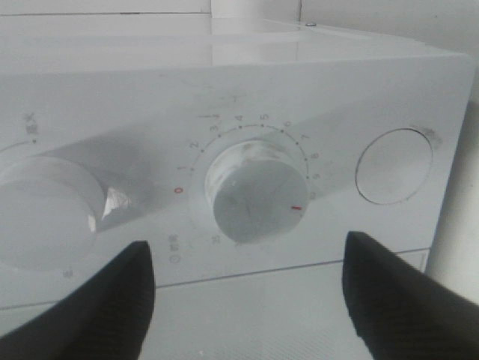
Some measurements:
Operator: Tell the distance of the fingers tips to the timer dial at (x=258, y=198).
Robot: 2.5 cm
